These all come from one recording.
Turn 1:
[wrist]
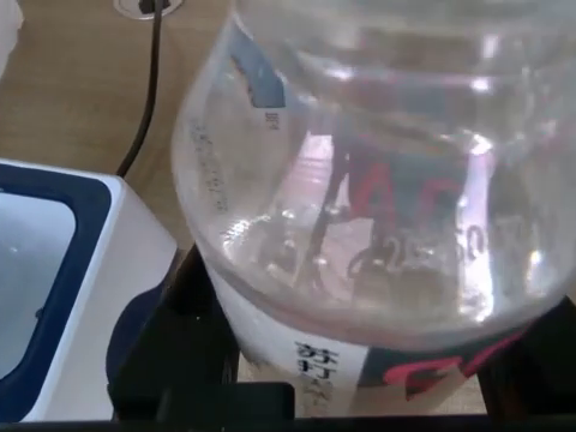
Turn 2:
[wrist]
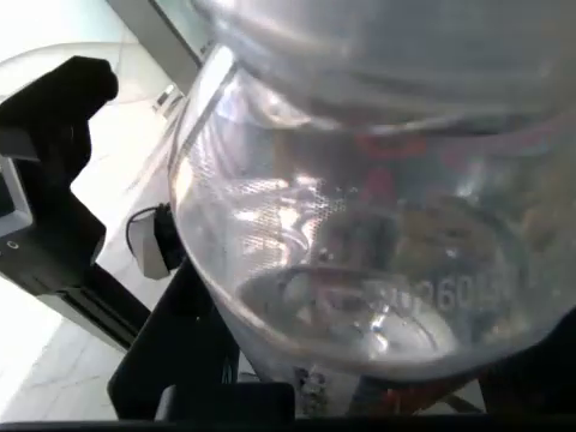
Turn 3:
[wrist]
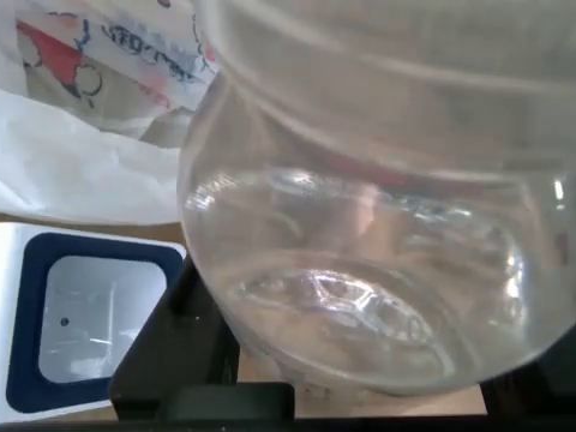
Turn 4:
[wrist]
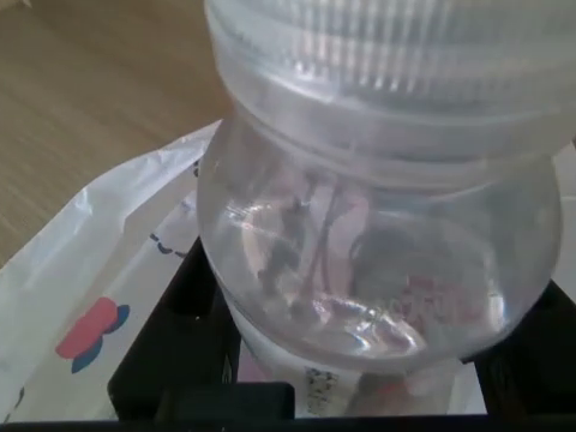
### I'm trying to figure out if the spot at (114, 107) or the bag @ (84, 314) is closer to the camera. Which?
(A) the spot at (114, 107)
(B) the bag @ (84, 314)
(B)

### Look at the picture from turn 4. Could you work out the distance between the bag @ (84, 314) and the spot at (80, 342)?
0.5 inches

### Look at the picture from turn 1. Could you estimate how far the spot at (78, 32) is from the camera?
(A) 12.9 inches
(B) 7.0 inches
(A)

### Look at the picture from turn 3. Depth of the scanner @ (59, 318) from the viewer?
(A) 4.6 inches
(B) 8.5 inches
(B)

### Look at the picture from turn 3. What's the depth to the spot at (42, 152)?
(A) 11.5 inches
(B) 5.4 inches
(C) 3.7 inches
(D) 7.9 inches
(D)

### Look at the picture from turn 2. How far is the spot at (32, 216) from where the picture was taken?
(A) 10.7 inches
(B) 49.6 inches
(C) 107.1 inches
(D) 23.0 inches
(A)

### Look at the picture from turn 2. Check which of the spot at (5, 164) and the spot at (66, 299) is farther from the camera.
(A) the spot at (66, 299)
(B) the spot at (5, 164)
(A)

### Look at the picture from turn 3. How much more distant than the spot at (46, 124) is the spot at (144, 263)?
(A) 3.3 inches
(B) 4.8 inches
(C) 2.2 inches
(C)

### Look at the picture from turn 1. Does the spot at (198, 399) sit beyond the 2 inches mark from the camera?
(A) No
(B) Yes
(B)

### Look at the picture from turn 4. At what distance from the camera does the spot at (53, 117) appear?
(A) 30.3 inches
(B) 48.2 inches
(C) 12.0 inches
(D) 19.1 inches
(C)

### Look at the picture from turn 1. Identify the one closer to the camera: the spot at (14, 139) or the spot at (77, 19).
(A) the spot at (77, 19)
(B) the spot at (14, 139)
(B)

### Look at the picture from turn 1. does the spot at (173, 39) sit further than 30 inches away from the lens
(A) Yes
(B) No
(B)

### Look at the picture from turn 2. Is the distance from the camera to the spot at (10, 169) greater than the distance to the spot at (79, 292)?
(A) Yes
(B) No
(B)

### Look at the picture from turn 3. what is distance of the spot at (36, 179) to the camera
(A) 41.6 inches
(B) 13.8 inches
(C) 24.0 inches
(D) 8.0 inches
(D)

